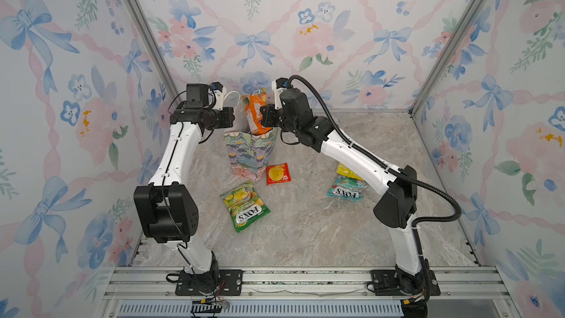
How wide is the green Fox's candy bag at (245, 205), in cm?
11.8
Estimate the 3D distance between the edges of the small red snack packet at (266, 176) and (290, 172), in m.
0.10
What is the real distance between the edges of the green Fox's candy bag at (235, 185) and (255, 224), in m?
0.16
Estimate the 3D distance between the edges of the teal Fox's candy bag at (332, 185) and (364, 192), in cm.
11.7
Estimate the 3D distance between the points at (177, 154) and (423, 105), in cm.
115.9
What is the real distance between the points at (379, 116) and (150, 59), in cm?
107.3
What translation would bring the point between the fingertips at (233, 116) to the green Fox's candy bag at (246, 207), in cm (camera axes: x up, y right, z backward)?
-33.0, 4.4, -1.0
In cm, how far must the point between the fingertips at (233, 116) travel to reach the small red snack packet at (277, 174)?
29.6
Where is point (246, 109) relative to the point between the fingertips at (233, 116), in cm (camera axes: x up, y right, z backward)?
2.6, 5.1, 2.0
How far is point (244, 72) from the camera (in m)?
1.09
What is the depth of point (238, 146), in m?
0.86
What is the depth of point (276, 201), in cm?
92.8
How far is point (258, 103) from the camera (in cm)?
80.9
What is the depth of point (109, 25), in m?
0.76
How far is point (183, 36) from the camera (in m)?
0.96
